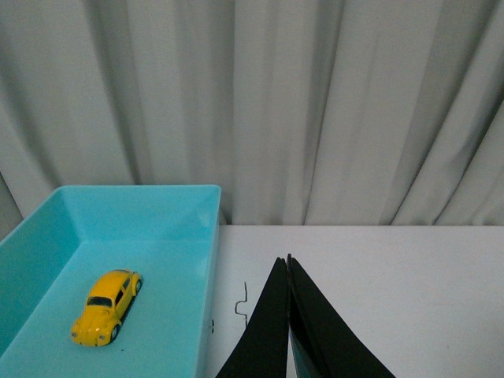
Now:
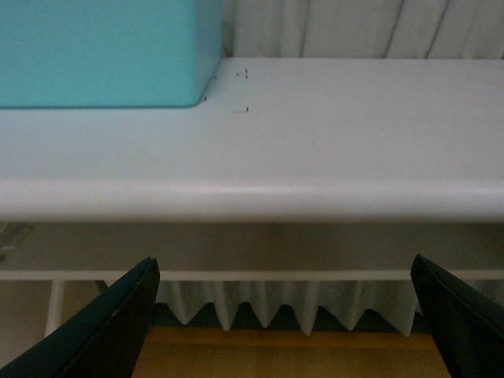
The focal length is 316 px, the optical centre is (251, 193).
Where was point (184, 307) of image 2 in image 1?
hidden
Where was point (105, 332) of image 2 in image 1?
on the gripper
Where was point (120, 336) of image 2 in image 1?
on the gripper
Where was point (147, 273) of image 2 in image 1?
on the gripper
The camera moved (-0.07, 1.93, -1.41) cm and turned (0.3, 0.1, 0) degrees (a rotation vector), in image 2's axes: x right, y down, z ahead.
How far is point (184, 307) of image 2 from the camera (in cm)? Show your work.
Match in image 1: hidden, so can't triangulate
Estimated depth ≈ 82.3 cm
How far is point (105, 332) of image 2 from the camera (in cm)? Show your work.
Match in image 1: it moves with the camera, so can't triangulate
Estimated depth ≈ 7.0 cm
